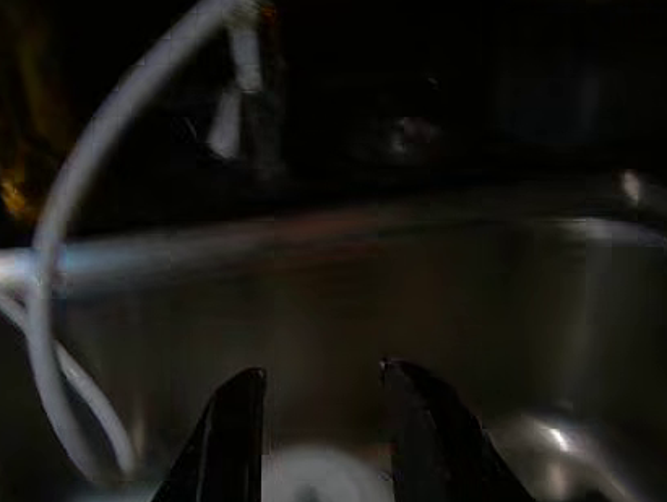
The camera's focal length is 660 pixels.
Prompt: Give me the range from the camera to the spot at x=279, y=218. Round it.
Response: roughly 44 centimeters

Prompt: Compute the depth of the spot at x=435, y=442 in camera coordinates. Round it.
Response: roughly 8 centimeters

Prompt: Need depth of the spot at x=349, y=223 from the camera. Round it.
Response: roughly 45 centimeters

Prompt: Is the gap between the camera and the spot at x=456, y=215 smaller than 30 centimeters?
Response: no

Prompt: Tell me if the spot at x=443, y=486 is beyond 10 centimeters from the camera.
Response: no

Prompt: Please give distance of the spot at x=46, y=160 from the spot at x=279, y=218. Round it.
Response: roughly 16 centimeters

